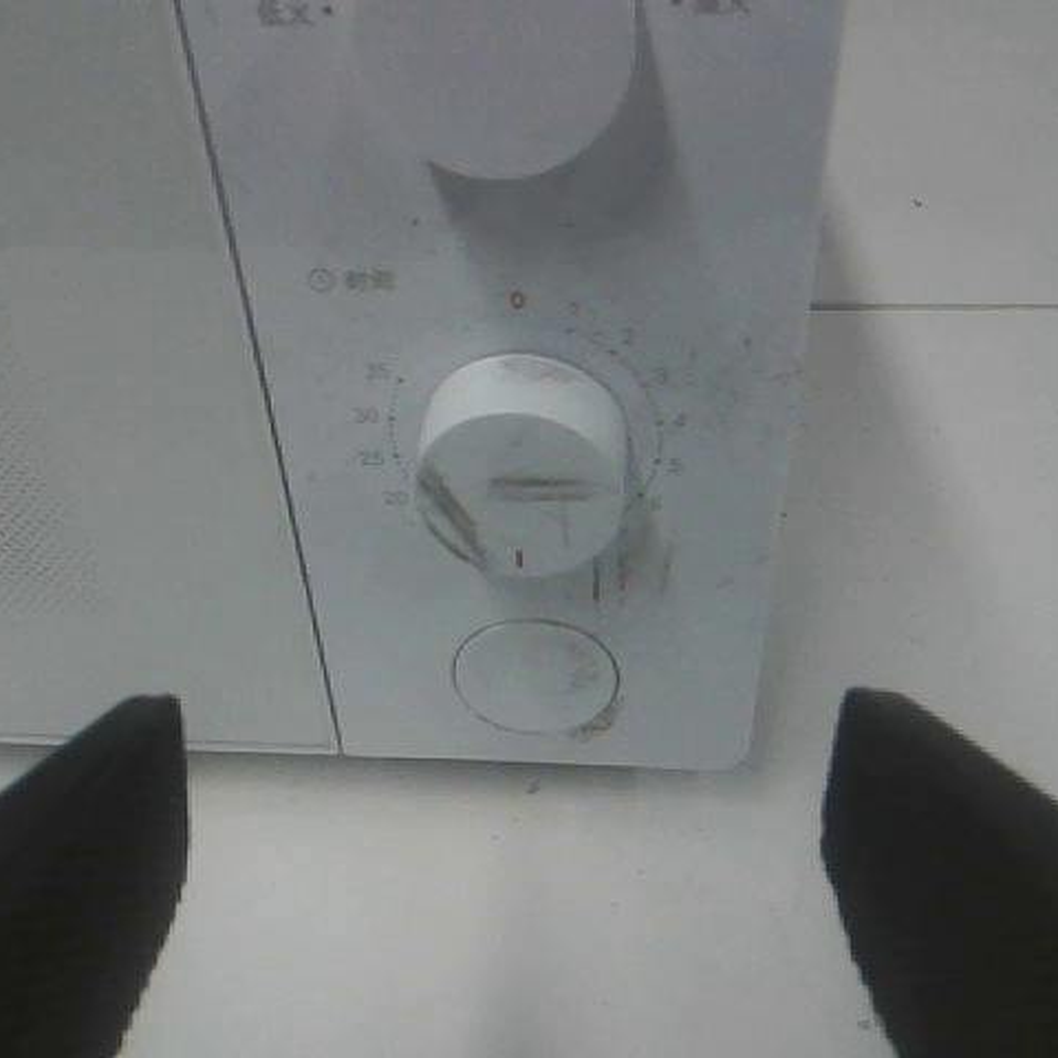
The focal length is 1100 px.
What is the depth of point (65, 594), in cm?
23.2
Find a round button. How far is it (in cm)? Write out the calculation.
Position in the image: (536, 673)
Endpoints: (452, 677), (618, 677)
Apparent size = 618 - 452 = 166 px
Physical size ≈ 3.5 cm
Distance from the camera = focal length · physical size / apparent size = 1100 · 3.5 / 166 = 23.2 cm
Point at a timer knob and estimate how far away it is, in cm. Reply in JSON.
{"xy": [523, 470], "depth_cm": 18.1}
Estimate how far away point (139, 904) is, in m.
0.105
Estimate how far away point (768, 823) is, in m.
0.259
